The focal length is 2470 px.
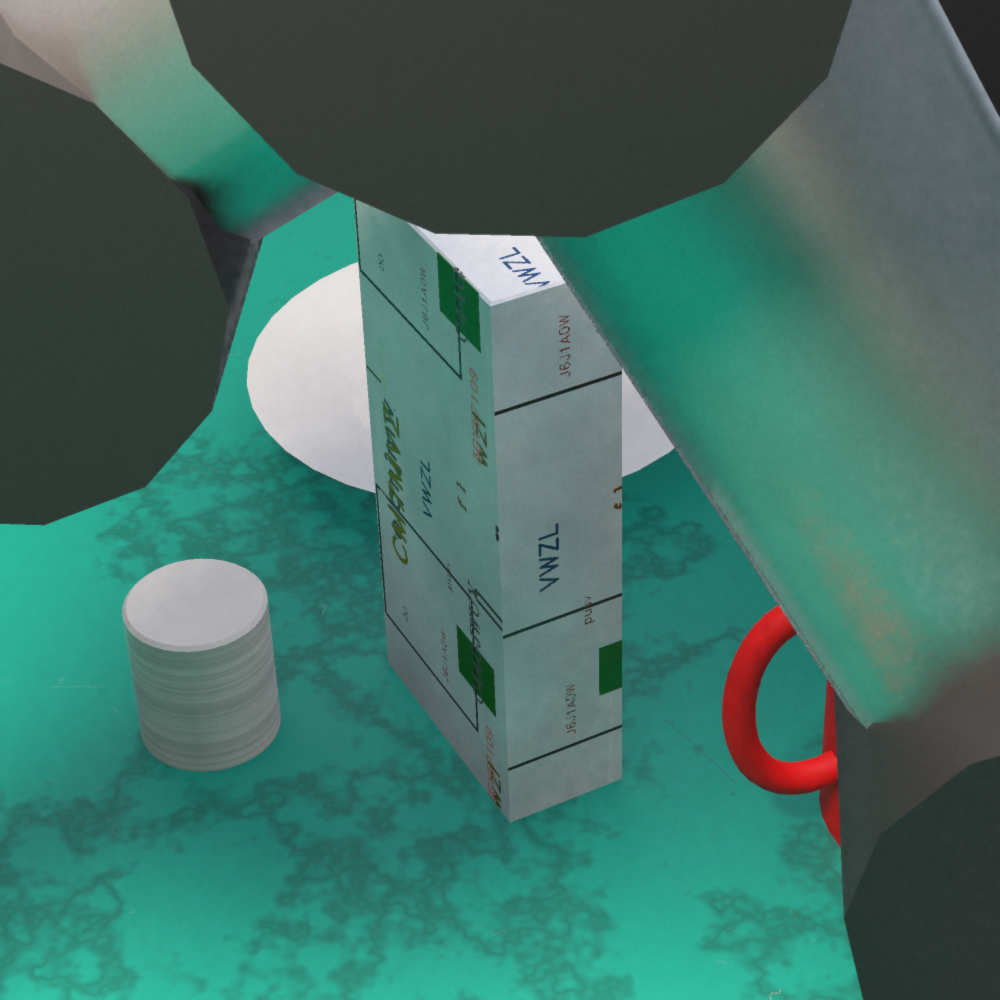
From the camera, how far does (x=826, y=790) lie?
764 millimetres

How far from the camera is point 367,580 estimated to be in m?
0.87

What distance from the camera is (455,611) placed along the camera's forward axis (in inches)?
29.88

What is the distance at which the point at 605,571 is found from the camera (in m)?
0.73

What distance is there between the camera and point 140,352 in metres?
0.47

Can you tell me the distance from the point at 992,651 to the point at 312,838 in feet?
1.17

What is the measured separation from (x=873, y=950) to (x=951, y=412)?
0.12 meters

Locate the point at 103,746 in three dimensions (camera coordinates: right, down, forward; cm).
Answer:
(-13.0, 8.1, 80.9)

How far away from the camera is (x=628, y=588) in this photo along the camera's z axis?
86.6cm

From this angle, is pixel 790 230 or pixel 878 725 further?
pixel 878 725

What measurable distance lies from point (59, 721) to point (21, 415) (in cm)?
35.8

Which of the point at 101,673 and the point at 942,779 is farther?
the point at 101,673

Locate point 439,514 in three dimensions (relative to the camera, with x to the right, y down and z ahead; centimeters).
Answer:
(-1.8, 0.4, 74.5)

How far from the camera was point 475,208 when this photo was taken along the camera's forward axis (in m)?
0.39

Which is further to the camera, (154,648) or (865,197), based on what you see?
(154,648)

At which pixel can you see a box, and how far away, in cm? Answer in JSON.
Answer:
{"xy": [497, 504], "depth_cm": 69.9}

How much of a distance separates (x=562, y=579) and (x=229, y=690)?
0.12 meters

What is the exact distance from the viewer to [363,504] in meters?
0.91
